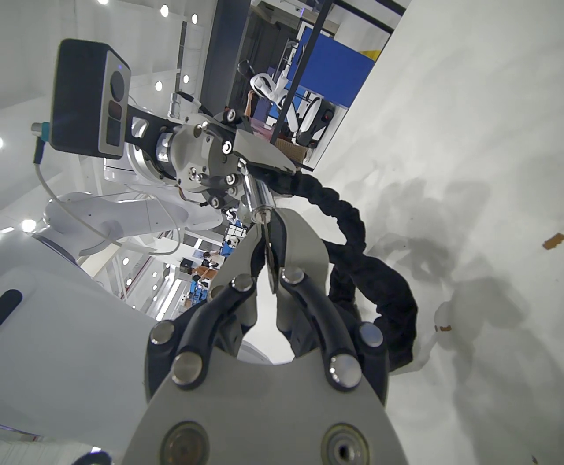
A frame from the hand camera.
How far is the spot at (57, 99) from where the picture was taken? 11.0cm
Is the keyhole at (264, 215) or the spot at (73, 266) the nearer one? the keyhole at (264, 215)
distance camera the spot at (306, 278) 8.6cm
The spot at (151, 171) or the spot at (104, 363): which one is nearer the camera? the spot at (151, 171)
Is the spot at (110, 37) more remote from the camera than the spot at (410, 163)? yes
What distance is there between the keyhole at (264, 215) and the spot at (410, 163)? 19.2cm
